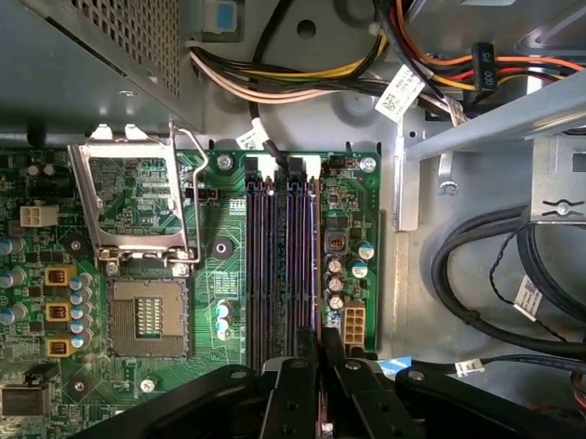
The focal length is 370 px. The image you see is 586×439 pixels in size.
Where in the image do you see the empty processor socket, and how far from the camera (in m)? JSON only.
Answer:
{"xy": [148, 318], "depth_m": 0.188}

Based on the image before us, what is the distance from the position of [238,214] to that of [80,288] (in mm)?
88

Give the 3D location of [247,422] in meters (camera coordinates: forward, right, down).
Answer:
(0.102, -0.013, 0.057)

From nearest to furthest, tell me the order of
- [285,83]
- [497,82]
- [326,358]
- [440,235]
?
1. [326,358]
2. [497,82]
3. [285,83]
4. [440,235]

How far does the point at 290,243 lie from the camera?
175mm

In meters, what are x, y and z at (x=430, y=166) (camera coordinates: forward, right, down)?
(0.199, 0.074, -0.028)

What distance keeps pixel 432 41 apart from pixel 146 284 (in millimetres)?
177

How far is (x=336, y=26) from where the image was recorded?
19.2 cm

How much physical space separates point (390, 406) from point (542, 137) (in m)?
0.12

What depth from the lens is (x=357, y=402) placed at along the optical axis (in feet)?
0.29

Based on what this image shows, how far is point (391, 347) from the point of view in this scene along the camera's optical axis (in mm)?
203

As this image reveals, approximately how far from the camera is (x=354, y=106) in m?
0.20

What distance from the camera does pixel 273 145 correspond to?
18.1cm

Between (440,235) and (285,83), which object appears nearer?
(285,83)

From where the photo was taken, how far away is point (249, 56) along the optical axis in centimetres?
19.1

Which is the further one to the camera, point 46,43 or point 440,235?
point 440,235

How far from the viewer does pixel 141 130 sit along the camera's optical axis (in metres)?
0.16

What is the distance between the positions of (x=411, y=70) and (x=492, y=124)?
53mm
